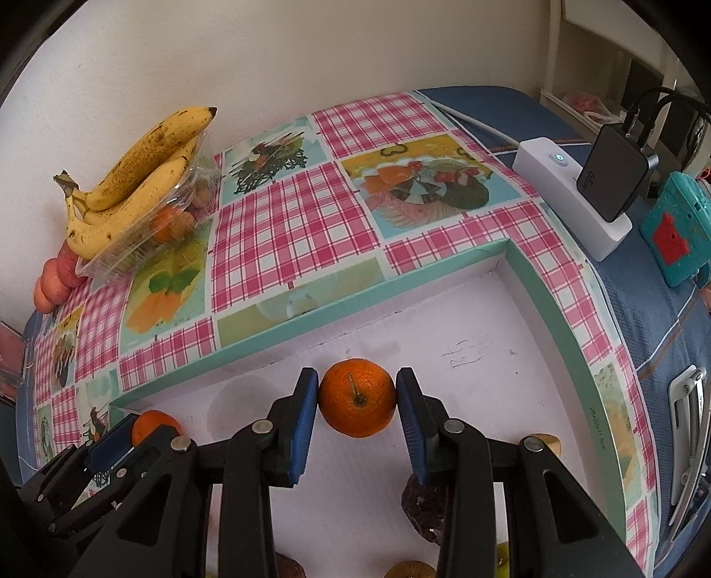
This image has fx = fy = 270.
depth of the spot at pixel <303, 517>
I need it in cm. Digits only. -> 11
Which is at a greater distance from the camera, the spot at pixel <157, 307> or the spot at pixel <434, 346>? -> spot at pixel <157, 307>
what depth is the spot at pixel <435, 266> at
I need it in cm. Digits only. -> 13
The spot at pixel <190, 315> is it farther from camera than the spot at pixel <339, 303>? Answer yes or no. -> Yes
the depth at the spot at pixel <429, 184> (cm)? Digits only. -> 19
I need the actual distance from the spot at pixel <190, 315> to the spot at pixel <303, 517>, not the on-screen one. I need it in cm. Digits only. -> 16
